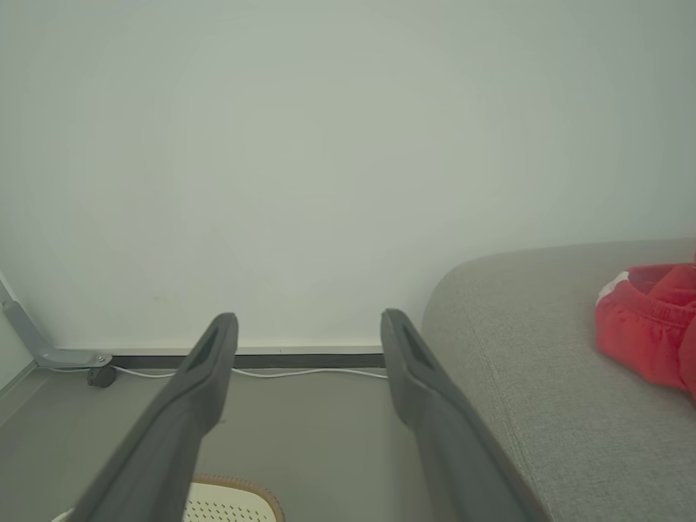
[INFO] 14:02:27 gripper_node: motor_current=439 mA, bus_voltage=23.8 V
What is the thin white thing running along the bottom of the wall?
a cable
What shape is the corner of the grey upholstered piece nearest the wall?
It is rounded.
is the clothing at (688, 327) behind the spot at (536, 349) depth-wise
no
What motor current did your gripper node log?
The logged motor current was 439 mA.
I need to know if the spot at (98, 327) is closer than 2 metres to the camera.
yes
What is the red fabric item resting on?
a grey upholstered surface
